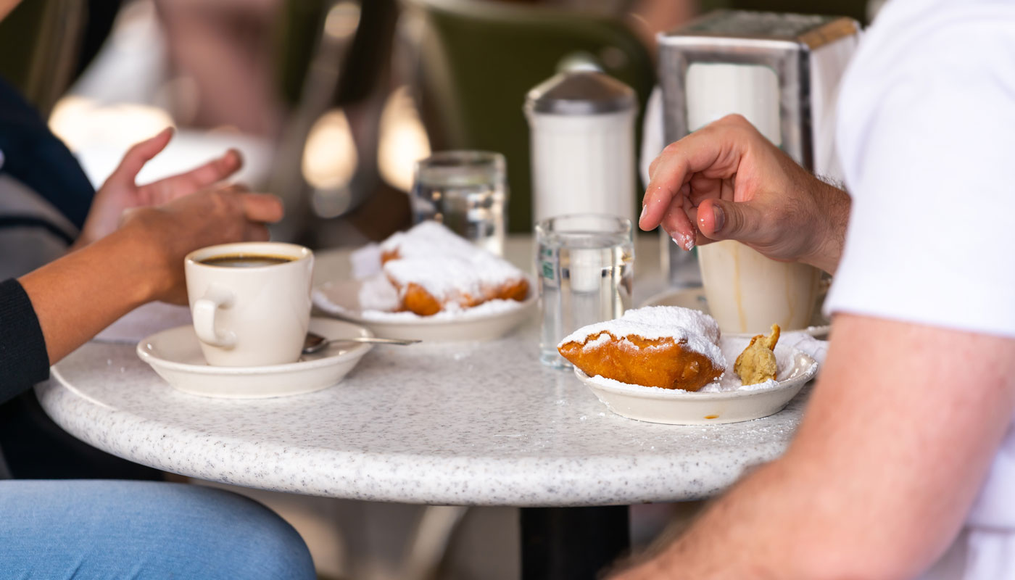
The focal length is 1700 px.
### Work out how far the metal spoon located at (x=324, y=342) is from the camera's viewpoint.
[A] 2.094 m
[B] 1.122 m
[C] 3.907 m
B

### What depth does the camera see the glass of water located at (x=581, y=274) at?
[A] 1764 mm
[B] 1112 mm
B

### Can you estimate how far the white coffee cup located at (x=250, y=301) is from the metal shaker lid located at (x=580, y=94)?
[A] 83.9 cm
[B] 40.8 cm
B

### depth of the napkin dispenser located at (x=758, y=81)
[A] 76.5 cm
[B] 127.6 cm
B

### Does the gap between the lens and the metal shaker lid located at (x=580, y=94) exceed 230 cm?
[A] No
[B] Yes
A

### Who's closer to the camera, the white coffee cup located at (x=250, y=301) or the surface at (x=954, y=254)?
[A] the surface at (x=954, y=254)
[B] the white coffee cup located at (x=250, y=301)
A

